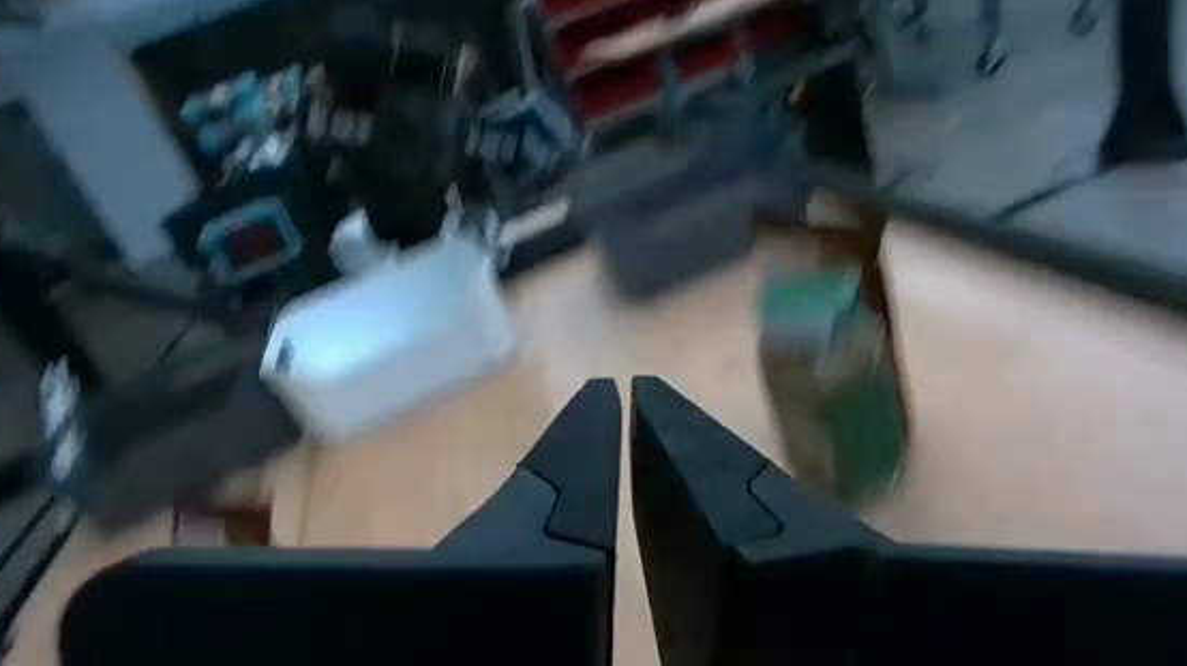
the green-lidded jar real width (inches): 2
